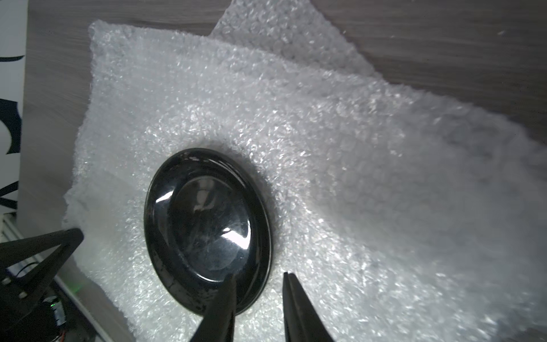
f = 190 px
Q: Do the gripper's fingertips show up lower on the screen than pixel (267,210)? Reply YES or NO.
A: YES.
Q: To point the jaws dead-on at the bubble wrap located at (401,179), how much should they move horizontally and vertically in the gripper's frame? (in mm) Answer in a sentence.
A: Translate 92 mm right and 24 mm up.
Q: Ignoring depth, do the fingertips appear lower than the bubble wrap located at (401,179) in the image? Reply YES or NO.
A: YES.
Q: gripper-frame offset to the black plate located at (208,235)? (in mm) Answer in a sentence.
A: Move the gripper 60 mm left, 51 mm down and 81 mm forward.
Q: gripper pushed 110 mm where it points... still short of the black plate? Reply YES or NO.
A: NO
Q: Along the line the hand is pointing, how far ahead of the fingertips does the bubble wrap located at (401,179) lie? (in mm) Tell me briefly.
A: About 54 mm along the axis.
